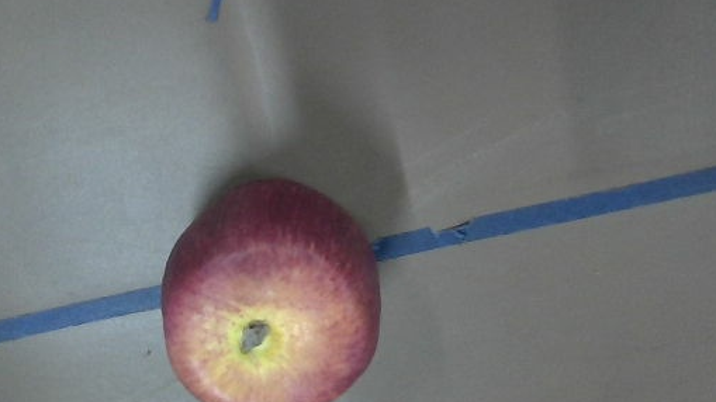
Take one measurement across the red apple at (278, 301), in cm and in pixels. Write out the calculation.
Real size ≈ 6.7 cm
Edge pixels: (162, 301), (379, 301)
Apparent size = 379 − 162 = 217 px
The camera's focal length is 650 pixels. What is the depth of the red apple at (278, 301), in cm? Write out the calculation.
Distance from the camera = focal length × real size / apparent size = 650 × 6.7 / 217 = 20.1 cm
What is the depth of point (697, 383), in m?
0.28
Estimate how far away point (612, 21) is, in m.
0.22
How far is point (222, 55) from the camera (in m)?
0.23
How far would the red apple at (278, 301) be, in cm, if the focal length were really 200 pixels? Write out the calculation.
Distance from the camera = focal length × real size / apparent size = 200 × 6.7 / 217 = 6.2 cm
